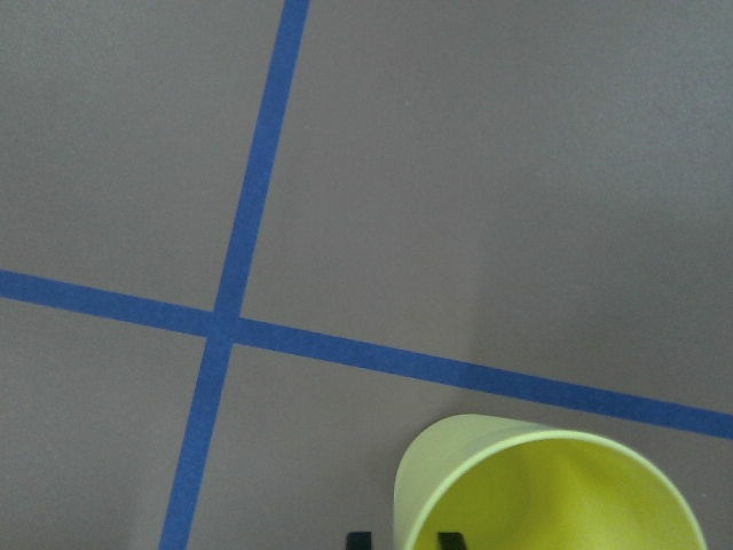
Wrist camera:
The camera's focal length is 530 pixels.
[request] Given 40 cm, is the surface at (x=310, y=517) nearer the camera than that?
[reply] yes
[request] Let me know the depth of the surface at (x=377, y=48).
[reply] about 21.6 cm
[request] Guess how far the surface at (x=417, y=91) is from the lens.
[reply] about 21.6 cm
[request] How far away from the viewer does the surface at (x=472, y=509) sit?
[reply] about 20.3 cm
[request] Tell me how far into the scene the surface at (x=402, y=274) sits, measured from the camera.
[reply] about 21.0 cm
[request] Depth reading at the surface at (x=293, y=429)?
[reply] about 20.2 cm
